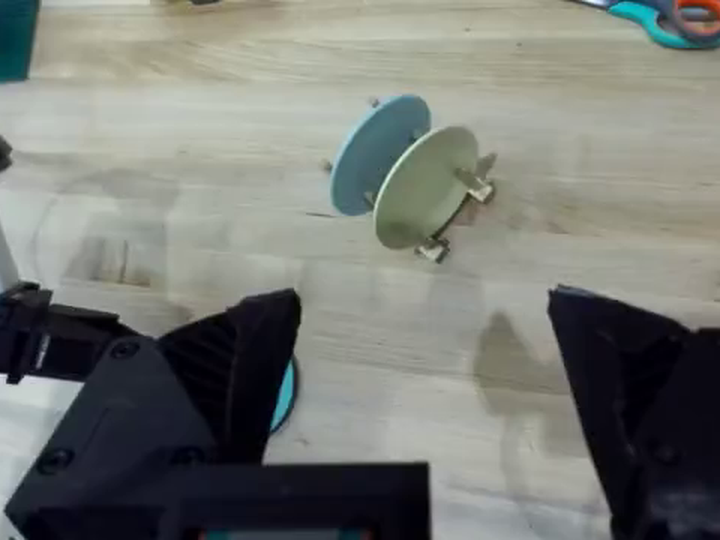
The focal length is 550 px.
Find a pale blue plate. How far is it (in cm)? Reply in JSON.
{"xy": [377, 147], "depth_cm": 42.5}
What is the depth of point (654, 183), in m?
0.464
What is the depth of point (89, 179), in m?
0.606
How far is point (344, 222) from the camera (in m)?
0.526
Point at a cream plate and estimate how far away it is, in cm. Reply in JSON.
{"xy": [425, 186], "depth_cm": 43.9}
